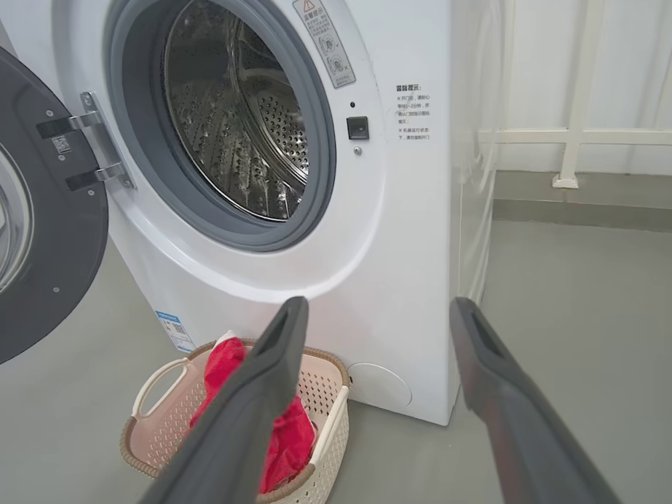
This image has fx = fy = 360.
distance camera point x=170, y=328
It's 707 millimeters away.
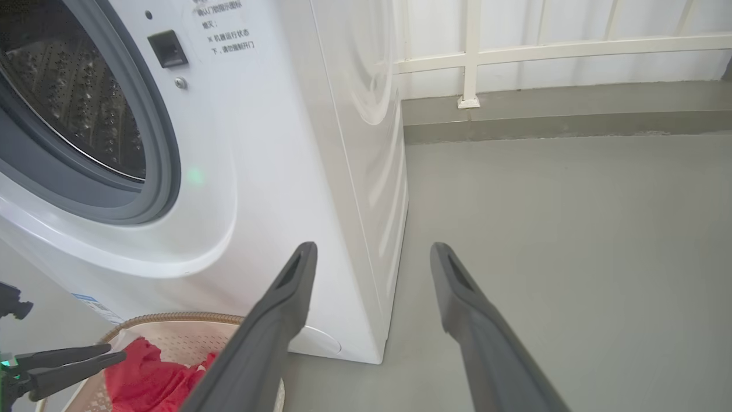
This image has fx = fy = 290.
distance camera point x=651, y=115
It's 744 millimeters away.
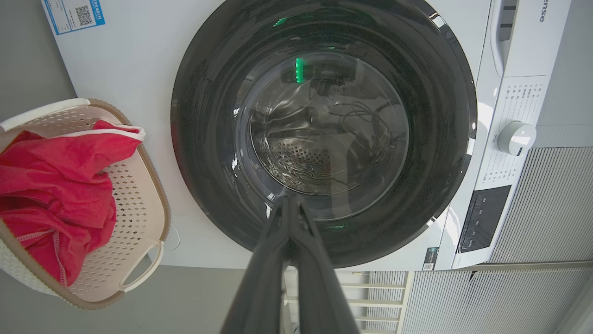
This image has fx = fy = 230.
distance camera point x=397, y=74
It's 302 millimeters away.
